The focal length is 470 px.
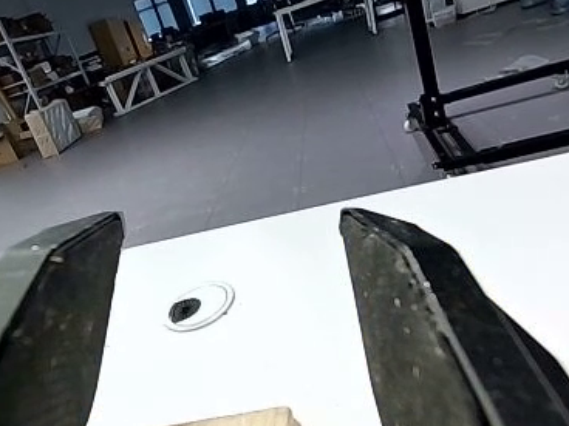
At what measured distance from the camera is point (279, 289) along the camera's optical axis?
361 mm

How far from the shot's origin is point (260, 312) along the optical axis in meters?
0.341

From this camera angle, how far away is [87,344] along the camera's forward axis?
78 mm

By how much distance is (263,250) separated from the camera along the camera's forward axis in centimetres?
41.9

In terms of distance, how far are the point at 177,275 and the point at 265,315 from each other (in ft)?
0.390

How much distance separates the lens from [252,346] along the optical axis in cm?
31.1

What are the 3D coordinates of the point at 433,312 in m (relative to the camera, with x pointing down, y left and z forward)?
(0.013, -0.019, 0.065)

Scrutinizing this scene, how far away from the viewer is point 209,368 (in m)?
0.304

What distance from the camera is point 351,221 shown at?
0.095 m

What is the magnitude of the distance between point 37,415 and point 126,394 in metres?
0.267

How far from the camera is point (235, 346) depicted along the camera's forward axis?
31.6 cm

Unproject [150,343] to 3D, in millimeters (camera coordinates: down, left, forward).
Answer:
(97, 99, 342)

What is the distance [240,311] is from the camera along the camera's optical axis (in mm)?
349

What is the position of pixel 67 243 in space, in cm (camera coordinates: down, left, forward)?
(0.5, 3.5, 7.1)
